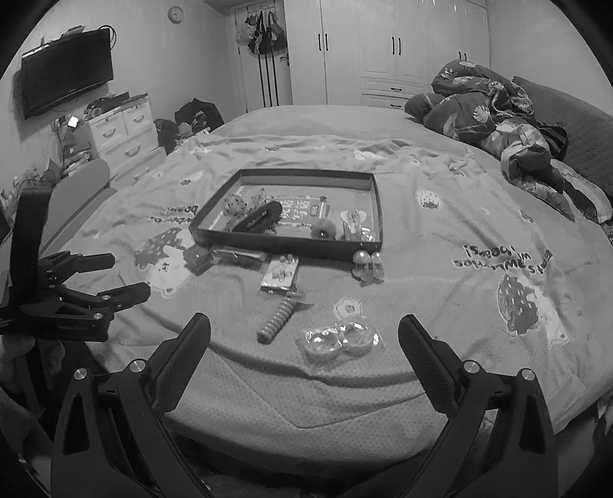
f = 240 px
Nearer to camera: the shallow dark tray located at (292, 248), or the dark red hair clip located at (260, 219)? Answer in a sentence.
I'd say the shallow dark tray.
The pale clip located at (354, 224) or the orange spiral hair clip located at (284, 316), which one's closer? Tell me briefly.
The orange spiral hair clip, I think.
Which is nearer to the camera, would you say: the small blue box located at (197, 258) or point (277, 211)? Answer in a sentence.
The small blue box located at (197, 258) is the nearer one.
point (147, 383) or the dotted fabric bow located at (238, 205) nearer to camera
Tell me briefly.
Point (147, 383), it seems.
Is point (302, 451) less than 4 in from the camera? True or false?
false
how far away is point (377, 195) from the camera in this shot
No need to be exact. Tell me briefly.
Maybe 16 in.
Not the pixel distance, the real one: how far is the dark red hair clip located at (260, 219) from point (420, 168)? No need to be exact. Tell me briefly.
Around 18 in, point to point.
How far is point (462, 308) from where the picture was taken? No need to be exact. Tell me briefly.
Looks like 10 in.
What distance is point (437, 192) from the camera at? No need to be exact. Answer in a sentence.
It's 17 in away.
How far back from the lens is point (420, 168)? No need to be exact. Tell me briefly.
22 in.
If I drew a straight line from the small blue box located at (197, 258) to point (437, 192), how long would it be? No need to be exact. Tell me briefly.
Close to 19 in.
